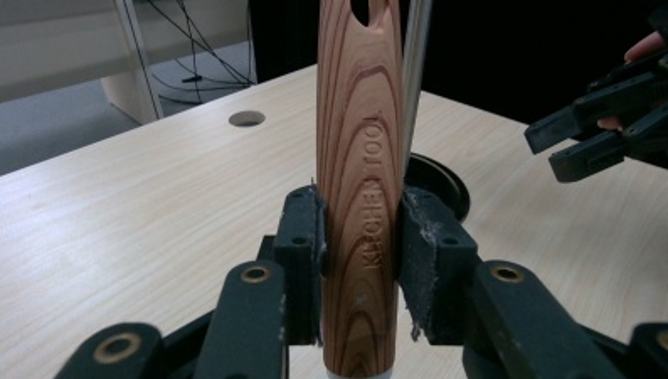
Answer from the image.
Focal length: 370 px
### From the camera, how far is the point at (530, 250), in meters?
~0.310 m

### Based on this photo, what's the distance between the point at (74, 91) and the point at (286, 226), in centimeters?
~246.6 cm

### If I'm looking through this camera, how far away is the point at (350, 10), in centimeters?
~8.3 cm

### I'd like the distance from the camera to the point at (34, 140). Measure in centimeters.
~163.4 cm

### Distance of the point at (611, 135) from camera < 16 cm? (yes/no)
no

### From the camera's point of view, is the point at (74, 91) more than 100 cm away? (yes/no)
yes

